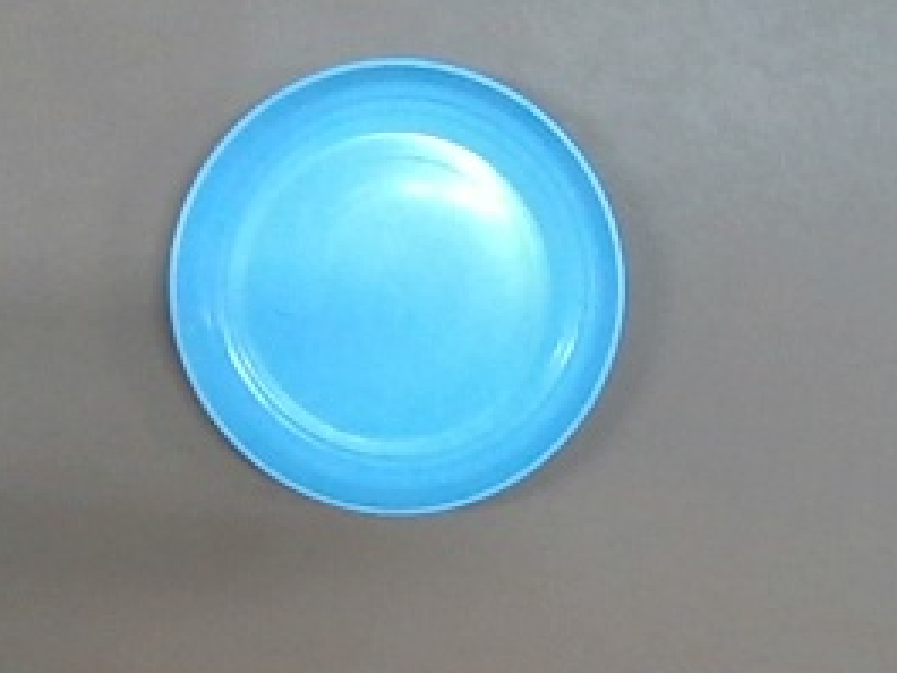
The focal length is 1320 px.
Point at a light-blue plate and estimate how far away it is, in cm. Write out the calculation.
Position in the image: (395, 243)
Edges: (171, 285), (623, 285)
Apparent size = 623 - 171 = 452 px
True size: about 19.5 cm
Distance from the camera = focal length * true size / apparent size = 1320 * 19.5 / 452 = 56.9 cm
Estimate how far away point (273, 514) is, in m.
0.613
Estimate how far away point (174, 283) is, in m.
0.565
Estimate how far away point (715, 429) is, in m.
0.596
